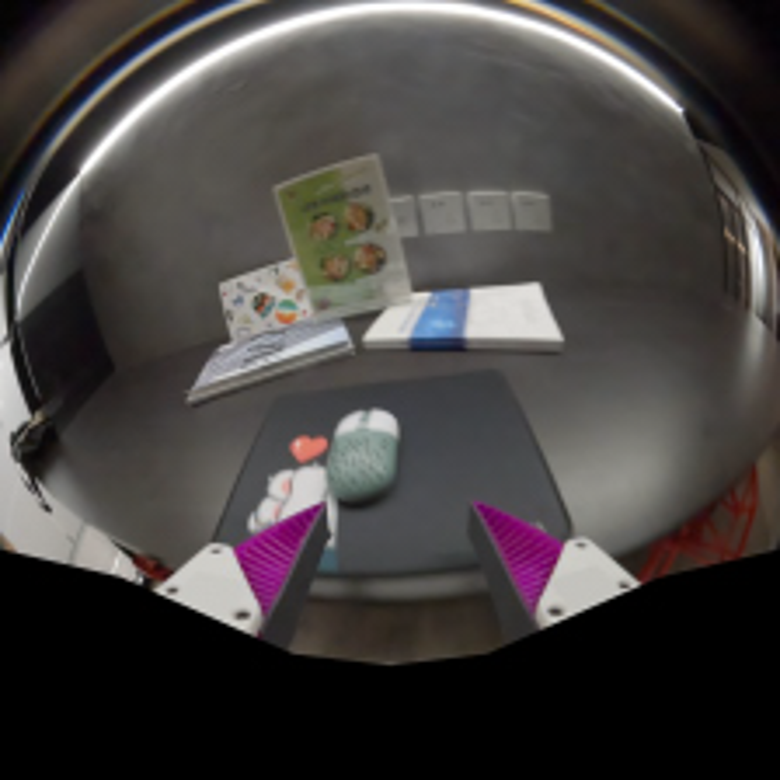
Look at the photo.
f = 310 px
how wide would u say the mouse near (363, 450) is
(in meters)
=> about 0.057 m
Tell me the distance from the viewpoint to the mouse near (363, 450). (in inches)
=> about 9.9 in
